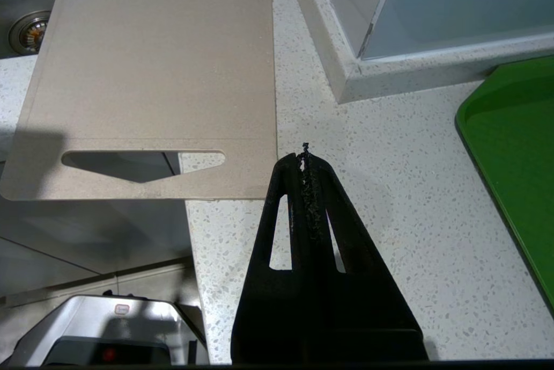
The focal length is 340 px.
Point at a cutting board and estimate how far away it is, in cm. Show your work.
Location: (155, 86)
Edge pixels: (27, 92), (274, 92)
Size in pixels = 274 − 27 = 247 px
True size ≈ 25.0 cm
Depth = focal length × true size / size in pixels = 340 × 25.0 / 247 = 34.4 cm
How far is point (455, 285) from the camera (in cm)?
28.6
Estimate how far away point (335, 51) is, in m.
0.330
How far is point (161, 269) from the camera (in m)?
1.116
